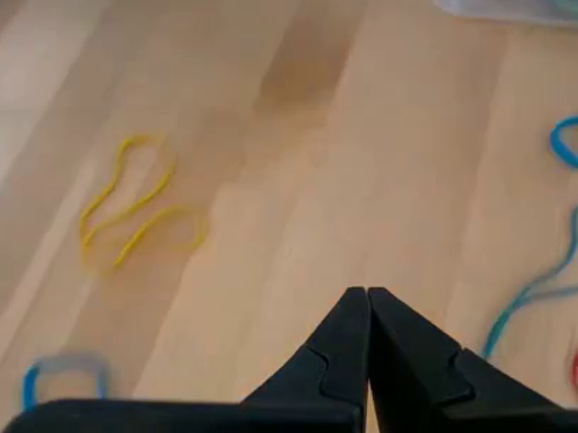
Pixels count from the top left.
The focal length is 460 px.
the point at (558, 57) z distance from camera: 271 mm.
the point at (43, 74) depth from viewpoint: 331 mm.
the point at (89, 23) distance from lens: 344 mm.
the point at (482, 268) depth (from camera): 230 mm.
